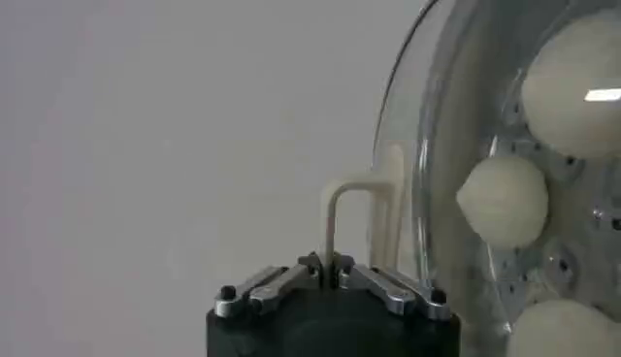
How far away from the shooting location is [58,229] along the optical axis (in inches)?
21.27

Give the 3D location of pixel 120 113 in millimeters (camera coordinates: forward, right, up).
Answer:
(485, -286, 99)

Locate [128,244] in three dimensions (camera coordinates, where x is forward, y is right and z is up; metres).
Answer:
(0.540, -0.305, -0.112)

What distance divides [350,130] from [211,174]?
22.7cm

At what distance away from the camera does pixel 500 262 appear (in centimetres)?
28.3

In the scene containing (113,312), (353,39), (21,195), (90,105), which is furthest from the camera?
(113,312)

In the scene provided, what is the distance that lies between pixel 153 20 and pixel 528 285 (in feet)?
1.76

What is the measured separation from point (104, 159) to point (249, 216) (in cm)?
24.7

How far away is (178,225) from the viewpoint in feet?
1.72

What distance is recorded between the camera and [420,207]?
319mm

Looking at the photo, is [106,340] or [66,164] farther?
[106,340]

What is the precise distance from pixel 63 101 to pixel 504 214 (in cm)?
59.4

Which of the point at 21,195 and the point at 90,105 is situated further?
the point at 21,195

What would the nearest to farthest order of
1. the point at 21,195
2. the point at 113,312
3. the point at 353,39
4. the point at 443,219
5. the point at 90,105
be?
the point at 443,219, the point at 353,39, the point at 90,105, the point at 21,195, the point at 113,312

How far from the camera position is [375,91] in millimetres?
463

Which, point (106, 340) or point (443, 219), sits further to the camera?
point (106, 340)

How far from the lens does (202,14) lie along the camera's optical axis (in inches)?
17.51

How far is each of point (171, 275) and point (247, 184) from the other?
0.708ft

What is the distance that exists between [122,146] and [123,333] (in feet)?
1.15

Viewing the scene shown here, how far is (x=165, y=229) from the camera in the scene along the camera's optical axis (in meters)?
0.53

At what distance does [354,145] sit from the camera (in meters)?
0.48

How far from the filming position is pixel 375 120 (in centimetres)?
47.3

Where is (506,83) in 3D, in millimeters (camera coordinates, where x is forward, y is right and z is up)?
(262, 163, 79)
